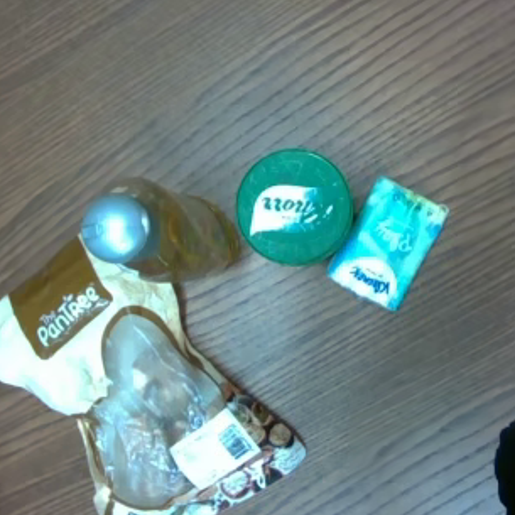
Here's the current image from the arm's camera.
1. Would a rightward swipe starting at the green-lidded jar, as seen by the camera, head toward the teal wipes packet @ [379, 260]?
Yes
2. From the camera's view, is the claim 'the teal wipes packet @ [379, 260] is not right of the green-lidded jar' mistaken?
Yes
